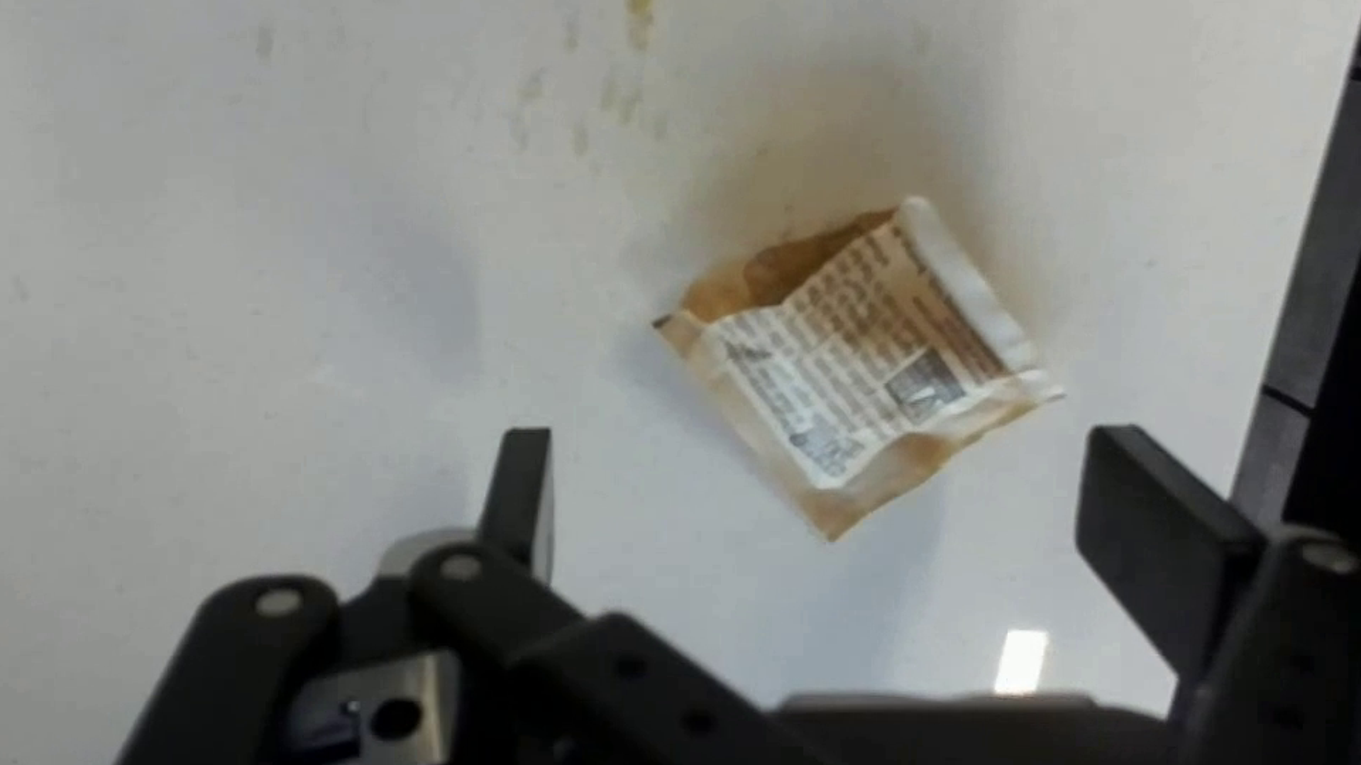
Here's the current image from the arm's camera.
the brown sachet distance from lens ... 6.6in
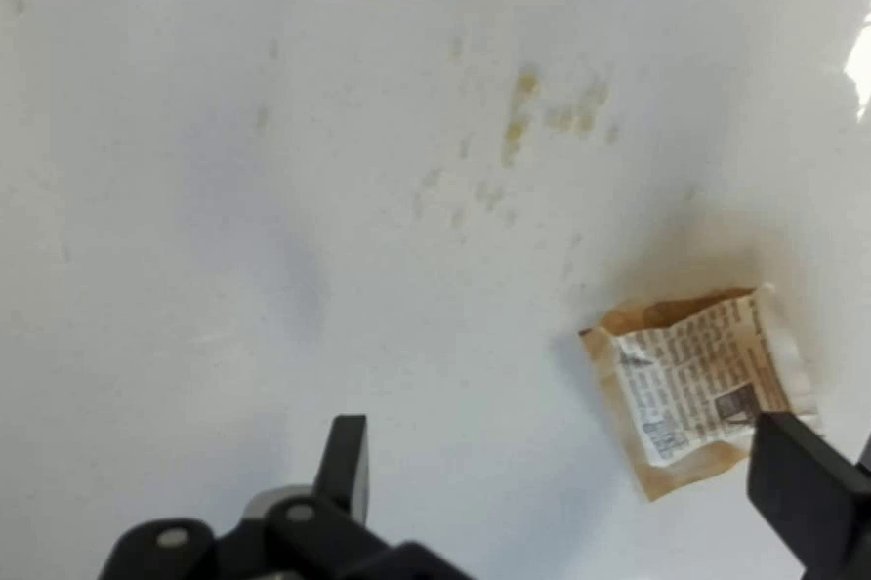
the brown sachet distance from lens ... 7.1in
